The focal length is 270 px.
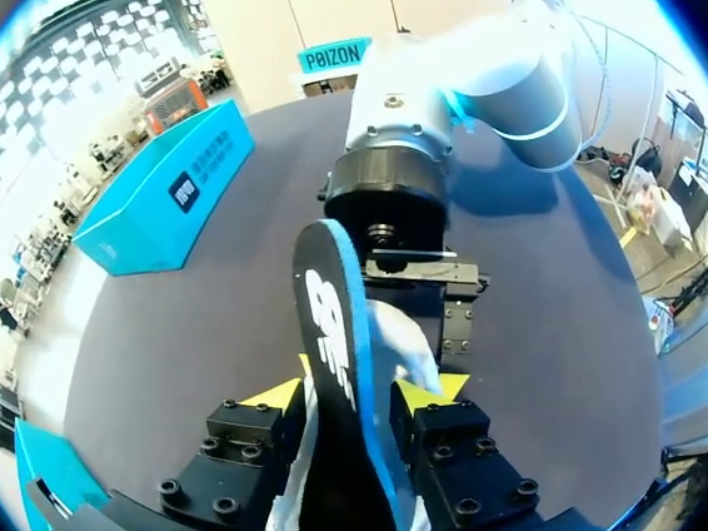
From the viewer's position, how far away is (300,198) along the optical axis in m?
0.38

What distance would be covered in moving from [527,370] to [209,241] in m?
0.45

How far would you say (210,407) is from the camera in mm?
216

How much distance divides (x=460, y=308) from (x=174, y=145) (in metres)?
0.75

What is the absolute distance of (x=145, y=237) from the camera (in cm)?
29.0

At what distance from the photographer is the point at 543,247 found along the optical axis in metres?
0.25

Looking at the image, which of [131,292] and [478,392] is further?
[131,292]

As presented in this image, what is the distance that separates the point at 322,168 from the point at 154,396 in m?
0.42

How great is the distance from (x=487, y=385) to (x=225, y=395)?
247 millimetres

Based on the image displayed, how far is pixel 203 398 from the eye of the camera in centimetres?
22.2

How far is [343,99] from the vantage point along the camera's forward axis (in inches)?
25.07

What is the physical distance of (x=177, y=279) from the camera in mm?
341

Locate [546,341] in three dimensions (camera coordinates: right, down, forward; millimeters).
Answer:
(178, 67, 190)

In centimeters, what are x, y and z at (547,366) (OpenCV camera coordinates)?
(17.3, 8.6, 17.6)

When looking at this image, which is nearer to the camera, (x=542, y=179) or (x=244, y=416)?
(x=244, y=416)

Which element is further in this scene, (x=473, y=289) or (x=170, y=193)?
(x=170, y=193)

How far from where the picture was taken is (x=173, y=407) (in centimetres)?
21.9
